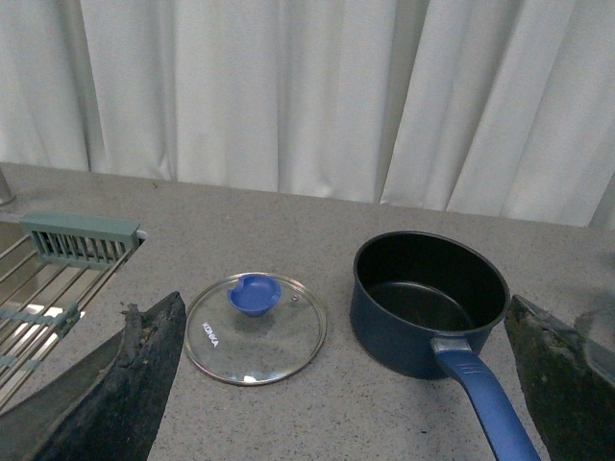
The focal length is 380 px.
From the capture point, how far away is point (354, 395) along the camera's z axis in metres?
0.39

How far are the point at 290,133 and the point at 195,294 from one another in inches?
13.52

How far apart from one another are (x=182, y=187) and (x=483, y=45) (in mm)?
568

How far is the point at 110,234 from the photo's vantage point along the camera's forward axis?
0.60 metres

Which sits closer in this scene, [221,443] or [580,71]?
[221,443]

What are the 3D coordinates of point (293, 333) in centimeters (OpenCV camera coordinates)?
(-1.6, 11.4, 45.1)

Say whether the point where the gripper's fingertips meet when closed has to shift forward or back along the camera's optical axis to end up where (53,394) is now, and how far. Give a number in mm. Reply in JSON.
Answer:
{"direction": "back", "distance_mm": 38}

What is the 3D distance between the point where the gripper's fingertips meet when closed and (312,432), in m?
0.30

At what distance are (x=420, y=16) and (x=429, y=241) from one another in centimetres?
34.0

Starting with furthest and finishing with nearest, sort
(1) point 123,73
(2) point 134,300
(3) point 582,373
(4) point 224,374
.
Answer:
(1) point 123,73 > (2) point 134,300 > (4) point 224,374 > (3) point 582,373

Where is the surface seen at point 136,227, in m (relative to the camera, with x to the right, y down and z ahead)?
(-0.274, -0.015, 0.616)

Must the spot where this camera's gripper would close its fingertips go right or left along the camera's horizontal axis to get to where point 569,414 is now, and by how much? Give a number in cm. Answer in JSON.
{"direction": "right", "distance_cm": 4.3}

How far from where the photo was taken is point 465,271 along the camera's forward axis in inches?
18.60

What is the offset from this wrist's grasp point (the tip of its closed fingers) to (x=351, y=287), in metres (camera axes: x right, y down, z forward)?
(0.050, 0.052, 0.426)

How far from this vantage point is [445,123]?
2.101 ft

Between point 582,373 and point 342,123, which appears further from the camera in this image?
point 342,123

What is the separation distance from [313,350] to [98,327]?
0.25 metres

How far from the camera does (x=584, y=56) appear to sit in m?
0.56

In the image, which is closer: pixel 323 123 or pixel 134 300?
pixel 134 300

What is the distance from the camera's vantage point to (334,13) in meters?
0.57

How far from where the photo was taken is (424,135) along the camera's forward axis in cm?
63.4

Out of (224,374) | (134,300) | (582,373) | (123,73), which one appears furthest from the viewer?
(123,73)

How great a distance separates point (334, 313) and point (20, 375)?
0.36 metres

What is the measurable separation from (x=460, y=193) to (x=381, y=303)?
0.32m

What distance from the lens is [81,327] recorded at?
1.460 feet

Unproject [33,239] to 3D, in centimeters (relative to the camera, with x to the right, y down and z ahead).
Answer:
(-46.2, 0.5, 64.0)

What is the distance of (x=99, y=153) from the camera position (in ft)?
2.51
